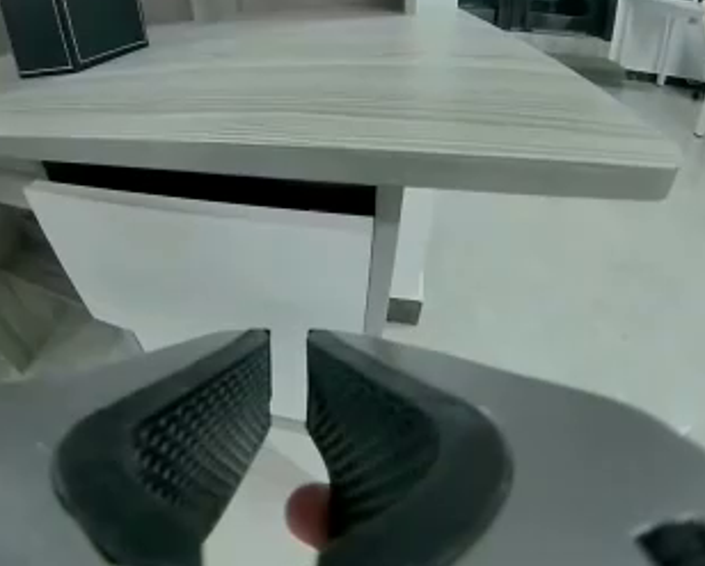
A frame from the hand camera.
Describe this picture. A gripper with two dark, textured fingertips points toward a pale wood-grain desk with a white front panel below its top, in a room with a light floor.
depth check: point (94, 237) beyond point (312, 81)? Yep.
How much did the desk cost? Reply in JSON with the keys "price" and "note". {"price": null, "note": "The photo doesn't show what the desk cost, so I can't tell."}
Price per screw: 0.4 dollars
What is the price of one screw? 0.4 dollars
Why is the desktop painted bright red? The desktop isn't red; it has a pale, greyish wood-grain finish.
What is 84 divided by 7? It's 12.
